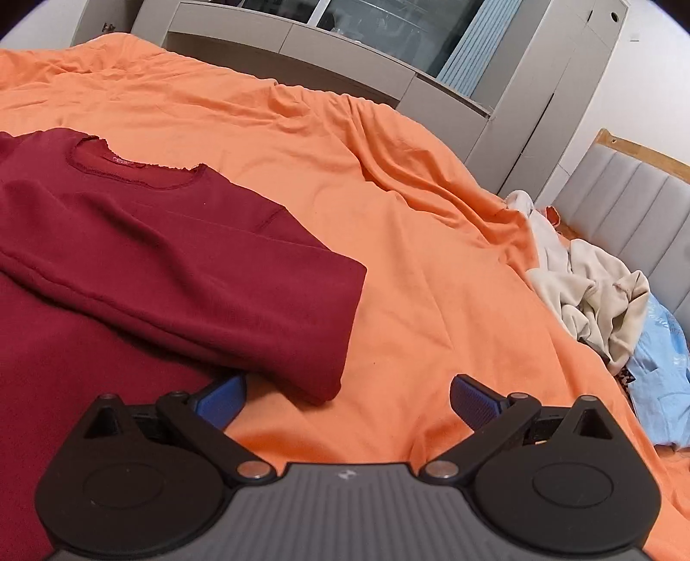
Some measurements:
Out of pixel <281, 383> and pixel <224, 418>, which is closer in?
Of pixel <281, 383> and pixel <224, 418>, the lower depth value goes to pixel <224, 418>.
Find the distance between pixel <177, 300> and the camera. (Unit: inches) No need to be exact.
Along the camera's viewing axis, pixel <177, 300> is 6 inches out.
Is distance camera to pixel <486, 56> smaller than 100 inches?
yes
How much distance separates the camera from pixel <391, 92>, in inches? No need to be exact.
In this image, the depth of pixel <391, 92> is roughly 55 inches.
